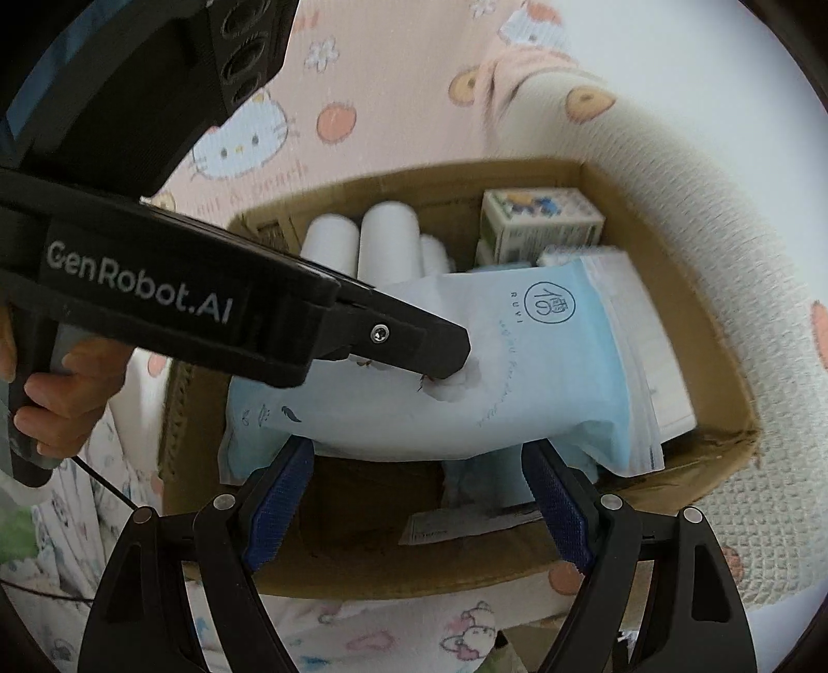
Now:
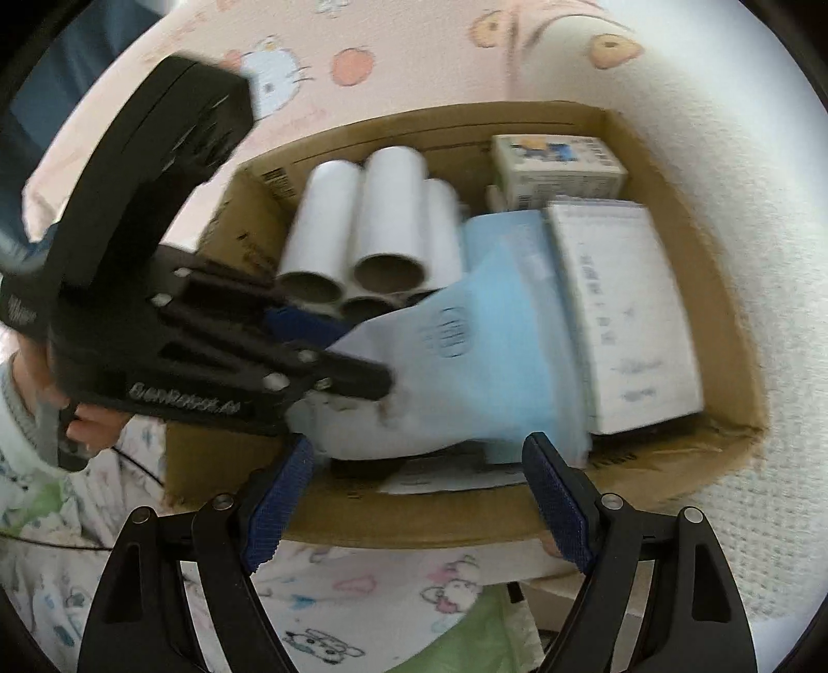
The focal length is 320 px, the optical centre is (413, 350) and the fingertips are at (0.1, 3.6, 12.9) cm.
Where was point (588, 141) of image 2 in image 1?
[568, 193]
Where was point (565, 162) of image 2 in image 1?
[550, 214]
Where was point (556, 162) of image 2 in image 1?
[541, 215]
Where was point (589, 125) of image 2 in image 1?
[569, 177]
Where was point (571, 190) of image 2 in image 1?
[556, 241]
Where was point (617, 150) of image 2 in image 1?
[596, 200]
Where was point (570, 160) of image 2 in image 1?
[554, 212]
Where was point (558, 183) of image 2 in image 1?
[544, 235]
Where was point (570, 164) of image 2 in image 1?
[554, 216]
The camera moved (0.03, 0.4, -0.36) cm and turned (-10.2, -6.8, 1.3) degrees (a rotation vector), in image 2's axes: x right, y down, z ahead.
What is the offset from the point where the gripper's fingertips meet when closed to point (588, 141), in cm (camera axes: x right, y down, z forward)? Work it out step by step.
Match in image 1: (568, 193)
Lens distortion: too large to triangulate
Depth: about 17.9 cm
Right of the camera: about 13.5 cm
Down from the camera: about -16.1 cm
Offset = (right, down, depth) - fingertips = (13.5, -16.1, 17.9) - (0.1, 3.6, 12.9) = (13.4, -19.7, 5.0) cm
If I closed now, would that point be between the fingertips? no
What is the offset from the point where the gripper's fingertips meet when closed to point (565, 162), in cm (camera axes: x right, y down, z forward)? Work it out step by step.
Match in image 1: (550, 214)
Lens distortion: too large to triangulate
Depth: about 17.3 cm
Right of the camera: about 10.5 cm
Down from the camera: about -12.9 cm
Offset = (right, down, depth) - fingertips = (10.5, -12.9, 17.3) - (0.1, 3.6, 12.9) = (10.4, -16.5, 4.4) cm
If I closed now, would that point be between the fingertips? no
